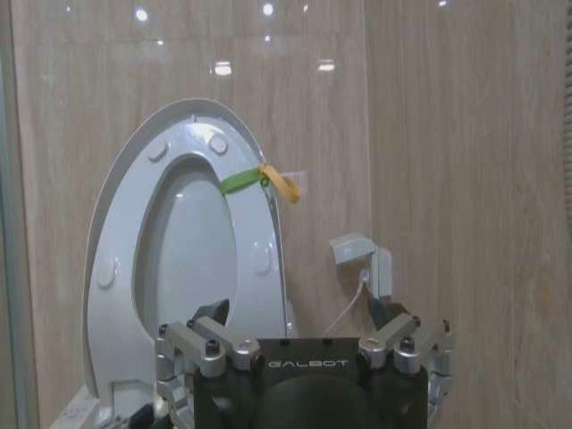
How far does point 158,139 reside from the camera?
0.622 m

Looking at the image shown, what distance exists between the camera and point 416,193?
63.9cm

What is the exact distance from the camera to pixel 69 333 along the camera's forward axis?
2.877ft

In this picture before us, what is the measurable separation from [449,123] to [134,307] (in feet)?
2.076

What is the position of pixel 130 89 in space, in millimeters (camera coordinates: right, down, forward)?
(-491, -297, 874)

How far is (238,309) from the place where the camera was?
541mm

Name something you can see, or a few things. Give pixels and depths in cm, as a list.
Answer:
- small white box (383, 273): 79.7 cm
- raised lid (117, 224): 57.2 cm

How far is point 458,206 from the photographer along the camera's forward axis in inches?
19.41

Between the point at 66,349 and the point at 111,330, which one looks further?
the point at 66,349

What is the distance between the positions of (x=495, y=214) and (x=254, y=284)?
0.400 m

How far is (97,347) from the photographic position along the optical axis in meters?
0.543

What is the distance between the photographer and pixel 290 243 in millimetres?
923

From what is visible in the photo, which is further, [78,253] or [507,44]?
[78,253]

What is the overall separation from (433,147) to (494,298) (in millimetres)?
244

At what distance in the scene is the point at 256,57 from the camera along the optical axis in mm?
895

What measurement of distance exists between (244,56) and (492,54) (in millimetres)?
679

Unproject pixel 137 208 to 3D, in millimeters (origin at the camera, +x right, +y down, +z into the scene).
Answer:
(-311, -16, 582)

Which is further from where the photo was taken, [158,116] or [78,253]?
[78,253]
